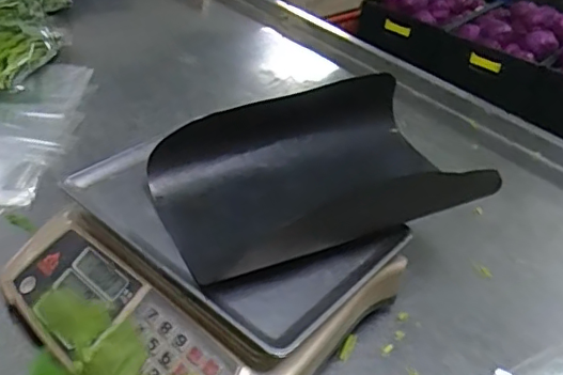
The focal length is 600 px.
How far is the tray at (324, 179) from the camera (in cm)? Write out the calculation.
Edges: (186, 266), (496, 170)
Actual size ≈ 38.0 cm
Apparent size = √((496 − 186)² + (266 − 170)²) = 325 px
Depth = focal length × actual size ÷ apparent size = 600 × 38.0 ÷ 325 = 70.2 cm
